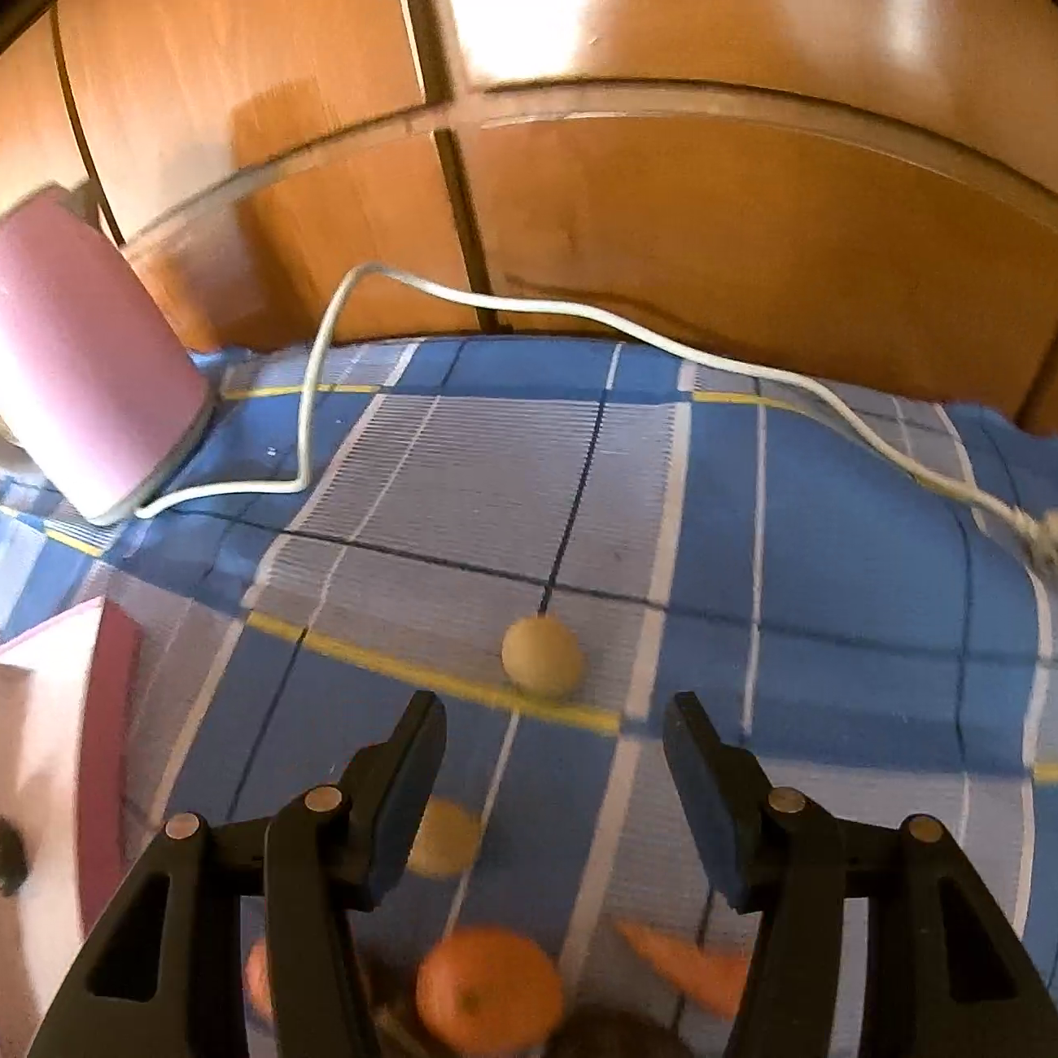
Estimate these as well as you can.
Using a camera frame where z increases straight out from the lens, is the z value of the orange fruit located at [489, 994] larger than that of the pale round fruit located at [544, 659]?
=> no
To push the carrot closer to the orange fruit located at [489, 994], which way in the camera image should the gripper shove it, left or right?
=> left
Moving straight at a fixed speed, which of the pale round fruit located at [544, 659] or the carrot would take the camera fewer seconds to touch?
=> the carrot
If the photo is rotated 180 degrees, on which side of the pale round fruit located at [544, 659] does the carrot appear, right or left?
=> left
